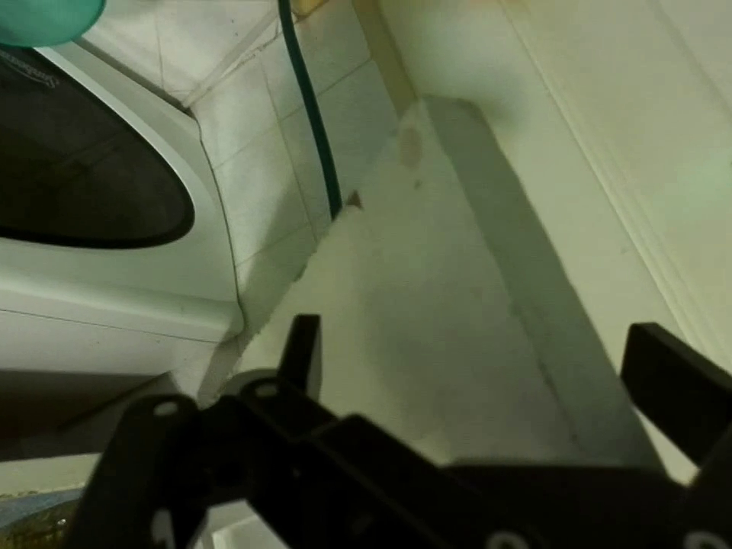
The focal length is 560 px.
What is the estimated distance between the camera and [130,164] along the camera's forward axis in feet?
1.548

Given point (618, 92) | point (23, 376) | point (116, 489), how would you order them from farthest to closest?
1. point (618, 92)
2. point (23, 376)
3. point (116, 489)

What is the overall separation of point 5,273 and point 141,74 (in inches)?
11.03

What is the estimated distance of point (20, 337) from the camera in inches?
14.57

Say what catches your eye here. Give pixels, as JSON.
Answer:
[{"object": "door", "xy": [405, 304]}]

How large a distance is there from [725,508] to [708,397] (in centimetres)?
5.5

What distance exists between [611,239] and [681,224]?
9.3 cm

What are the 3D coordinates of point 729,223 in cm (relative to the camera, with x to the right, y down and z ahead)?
(28.6, -4.0, 44.2)

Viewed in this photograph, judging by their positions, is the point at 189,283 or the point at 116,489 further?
the point at 189,283

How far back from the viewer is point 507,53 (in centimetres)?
47.2

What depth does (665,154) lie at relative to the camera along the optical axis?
0.469 metres

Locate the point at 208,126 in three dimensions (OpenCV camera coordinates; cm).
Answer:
(-16.2, -15.3, 57.7)

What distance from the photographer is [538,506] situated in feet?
0.283

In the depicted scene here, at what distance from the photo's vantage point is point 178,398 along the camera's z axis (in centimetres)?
11.1

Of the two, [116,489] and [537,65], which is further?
[537,65]

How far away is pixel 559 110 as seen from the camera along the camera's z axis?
44.7 centimetres

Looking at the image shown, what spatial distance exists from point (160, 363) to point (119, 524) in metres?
0.447

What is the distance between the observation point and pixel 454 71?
1.594ft
